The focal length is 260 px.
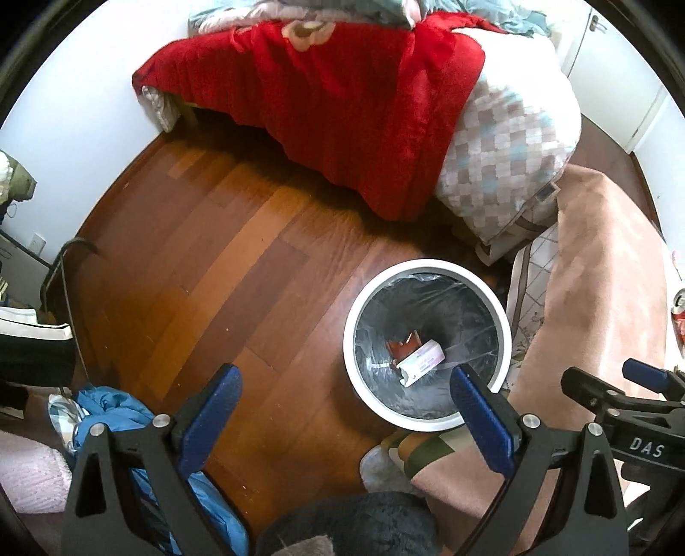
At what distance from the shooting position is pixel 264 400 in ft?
1.902

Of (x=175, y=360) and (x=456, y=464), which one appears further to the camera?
(x=175, y=360)

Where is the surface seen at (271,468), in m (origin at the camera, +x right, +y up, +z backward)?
(-0.180, -0.437, -0.518)

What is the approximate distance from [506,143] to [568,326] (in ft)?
1.019

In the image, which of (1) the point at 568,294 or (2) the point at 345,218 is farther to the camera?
(2) the point at 345,218

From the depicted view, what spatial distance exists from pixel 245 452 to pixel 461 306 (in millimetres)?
597

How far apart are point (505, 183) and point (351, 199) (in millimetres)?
478

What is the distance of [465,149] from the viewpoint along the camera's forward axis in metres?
0.403

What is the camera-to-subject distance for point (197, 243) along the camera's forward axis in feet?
2.439

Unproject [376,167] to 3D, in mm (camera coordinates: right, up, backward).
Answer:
(71, 273, -535)

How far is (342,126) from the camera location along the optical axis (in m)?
0.499

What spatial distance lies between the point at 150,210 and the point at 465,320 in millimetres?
1145

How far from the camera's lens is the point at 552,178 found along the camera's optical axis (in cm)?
32.0

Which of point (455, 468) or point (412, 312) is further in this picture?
point (412, 312)

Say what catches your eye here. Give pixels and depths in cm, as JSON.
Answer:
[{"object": "white trash bin", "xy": [428, 347], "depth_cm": 55.1}, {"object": "red packet", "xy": [403, 344], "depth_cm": 58.1}]

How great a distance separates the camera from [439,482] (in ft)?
0.688

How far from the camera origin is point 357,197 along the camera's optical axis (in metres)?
0.769

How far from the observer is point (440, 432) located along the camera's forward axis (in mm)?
337
